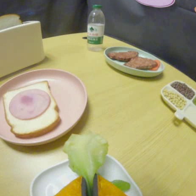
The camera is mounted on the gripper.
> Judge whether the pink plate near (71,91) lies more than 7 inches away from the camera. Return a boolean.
True
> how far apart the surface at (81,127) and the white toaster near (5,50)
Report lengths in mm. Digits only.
305
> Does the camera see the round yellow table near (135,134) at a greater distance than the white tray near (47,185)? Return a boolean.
True
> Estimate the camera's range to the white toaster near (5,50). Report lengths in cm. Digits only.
29.0
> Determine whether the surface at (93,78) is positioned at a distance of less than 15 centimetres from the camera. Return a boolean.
False
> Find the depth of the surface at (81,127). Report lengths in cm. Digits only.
24.7
